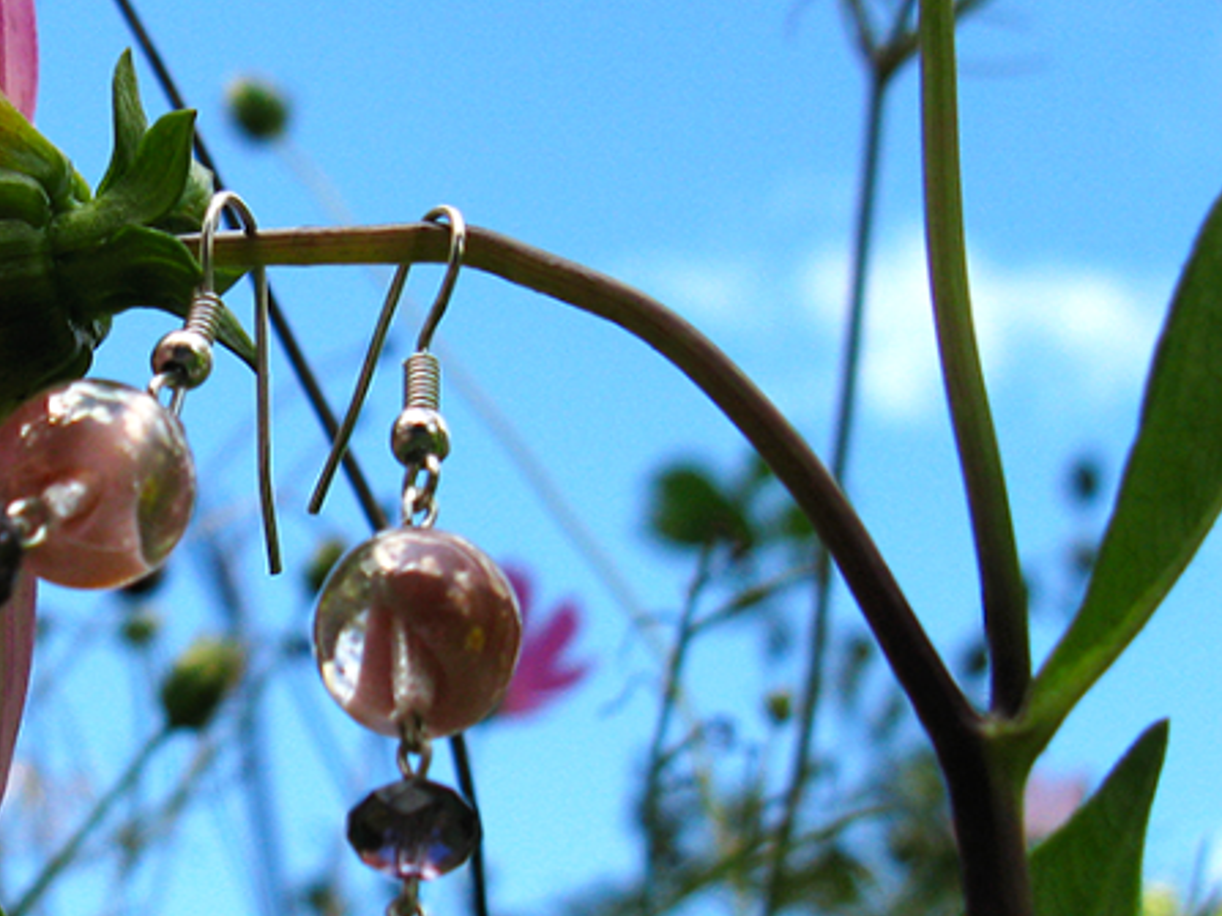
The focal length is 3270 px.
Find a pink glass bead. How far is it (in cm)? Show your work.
Pixel: (91, 485)
Opposite edges: (34, 403), (154, 570)
Size in pixels = √((154 - 34)² + (570 - 403)²) = 206 px
Real size ≈ 1.1 cm
Distance = focal length × real size / size in pixels = 3270 × 1.1 / 206 = 17.5 cm
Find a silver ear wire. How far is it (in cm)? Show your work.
Pixel: (198, 354)
Opposite edges: (214, 192), (277, 572)
Size in pixels = √((277 - 214)² + (572 - 192)²) = 385 px
Real size ≈ 2.1 cm
Distance = focal length × real size / size in pixels = 3270 × 2.1 / 385 = 17.8 cm
